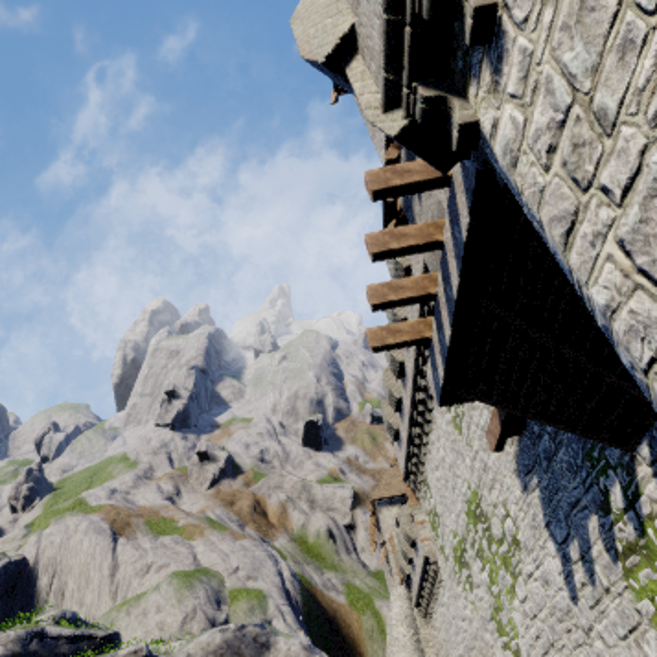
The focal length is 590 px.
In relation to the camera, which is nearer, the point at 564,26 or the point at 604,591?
the point at 564,26

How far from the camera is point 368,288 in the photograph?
13.0m

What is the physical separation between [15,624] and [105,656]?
578cm

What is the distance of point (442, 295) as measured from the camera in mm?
12514

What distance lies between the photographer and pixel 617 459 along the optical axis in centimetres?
1187

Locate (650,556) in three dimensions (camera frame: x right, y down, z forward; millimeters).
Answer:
(5537, 4021, 11440)

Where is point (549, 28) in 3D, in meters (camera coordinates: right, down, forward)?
(1.39, -1.96, 4.05)

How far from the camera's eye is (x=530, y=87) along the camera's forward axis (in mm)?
4439

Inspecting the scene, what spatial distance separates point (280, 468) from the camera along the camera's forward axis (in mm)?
79677

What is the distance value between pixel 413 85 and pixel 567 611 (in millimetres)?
14427

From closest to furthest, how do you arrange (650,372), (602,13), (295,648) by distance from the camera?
(602,13)
(650,372)
(295,648)

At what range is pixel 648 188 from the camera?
343 cm

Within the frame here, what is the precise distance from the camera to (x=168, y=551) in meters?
50.4

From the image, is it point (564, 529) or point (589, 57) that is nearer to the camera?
point (589, 57)

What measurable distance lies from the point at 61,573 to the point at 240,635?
27929mm

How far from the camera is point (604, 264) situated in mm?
3988

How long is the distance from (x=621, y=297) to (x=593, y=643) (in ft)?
44.6

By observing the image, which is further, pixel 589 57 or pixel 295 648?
pixel 295 648

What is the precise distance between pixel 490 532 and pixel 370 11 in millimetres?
18430

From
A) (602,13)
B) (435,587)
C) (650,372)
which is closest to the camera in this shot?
(602,13)

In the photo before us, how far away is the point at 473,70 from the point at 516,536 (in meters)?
16.0

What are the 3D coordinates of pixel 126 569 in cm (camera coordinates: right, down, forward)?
(-1722, 2019, 4767)

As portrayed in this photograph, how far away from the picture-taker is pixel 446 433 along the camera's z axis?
79.9ft
